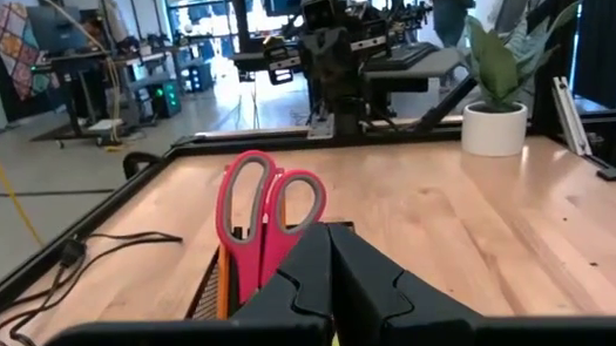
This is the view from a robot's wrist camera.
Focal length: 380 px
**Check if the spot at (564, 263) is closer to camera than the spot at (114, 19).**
yes

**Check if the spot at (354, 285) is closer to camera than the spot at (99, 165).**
yes

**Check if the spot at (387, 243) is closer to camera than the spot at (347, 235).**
no

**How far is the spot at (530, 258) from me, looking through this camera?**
38 cm

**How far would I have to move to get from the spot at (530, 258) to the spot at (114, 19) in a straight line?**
455 cm

